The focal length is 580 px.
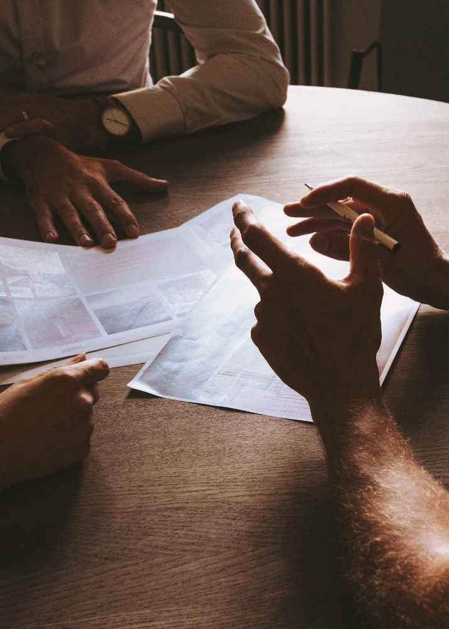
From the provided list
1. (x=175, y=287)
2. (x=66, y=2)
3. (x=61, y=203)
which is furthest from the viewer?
(x=66, y=2)

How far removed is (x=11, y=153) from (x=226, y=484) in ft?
2.84

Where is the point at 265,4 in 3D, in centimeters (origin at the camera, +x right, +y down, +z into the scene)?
(19, -145, 270)

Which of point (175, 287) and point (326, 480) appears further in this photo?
point (175, 287)

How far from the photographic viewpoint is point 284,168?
108cm

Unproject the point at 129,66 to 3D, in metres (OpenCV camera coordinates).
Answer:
(-0.24, -0.64, 1.49)

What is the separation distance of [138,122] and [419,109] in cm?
62

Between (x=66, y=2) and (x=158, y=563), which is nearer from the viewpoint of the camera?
(x=158, y=563)

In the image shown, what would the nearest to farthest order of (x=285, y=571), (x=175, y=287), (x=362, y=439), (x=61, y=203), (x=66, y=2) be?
(x=285, y=571) < (x=362, y=439) < (x=175, y=287) < (x=61, y=203) < (x=66, y=2)

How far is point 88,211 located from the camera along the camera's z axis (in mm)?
962

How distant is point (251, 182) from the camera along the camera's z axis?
3.42ft

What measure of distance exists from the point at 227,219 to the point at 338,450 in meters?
0.52

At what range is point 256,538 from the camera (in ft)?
1.54

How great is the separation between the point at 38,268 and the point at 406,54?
6.99ft

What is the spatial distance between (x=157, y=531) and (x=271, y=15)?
2753 millimetres

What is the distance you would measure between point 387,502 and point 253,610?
0.47 feet

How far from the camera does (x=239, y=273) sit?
2.70 feet

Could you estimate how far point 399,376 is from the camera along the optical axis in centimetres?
63

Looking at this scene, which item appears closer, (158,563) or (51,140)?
(158,563)

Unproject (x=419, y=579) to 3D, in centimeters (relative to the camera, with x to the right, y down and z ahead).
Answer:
(14, 19, 42)

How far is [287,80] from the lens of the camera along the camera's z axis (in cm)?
130

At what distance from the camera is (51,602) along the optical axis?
1.41 ft

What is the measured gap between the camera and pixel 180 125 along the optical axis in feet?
4.05
